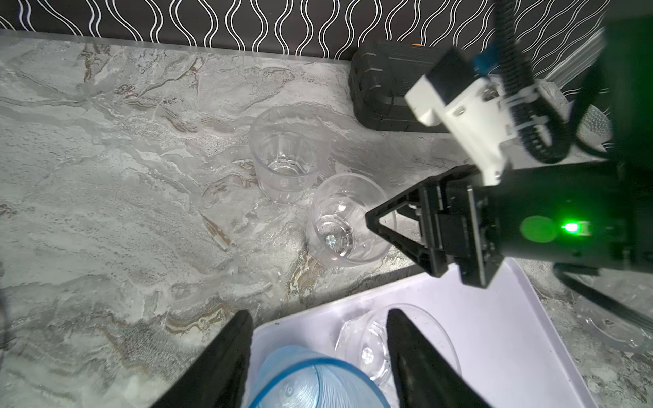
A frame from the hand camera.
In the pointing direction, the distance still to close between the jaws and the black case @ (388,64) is 34.1cm.
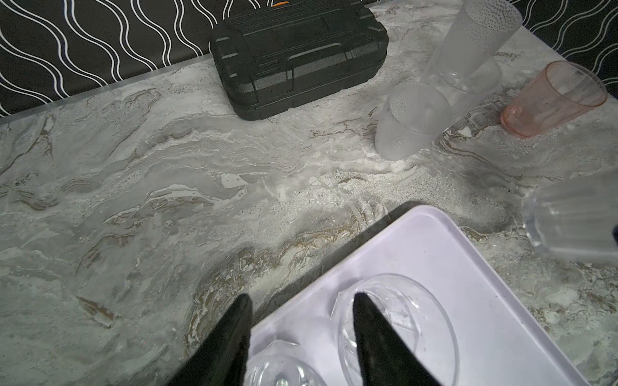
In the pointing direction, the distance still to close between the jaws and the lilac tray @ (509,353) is 6.2cm.
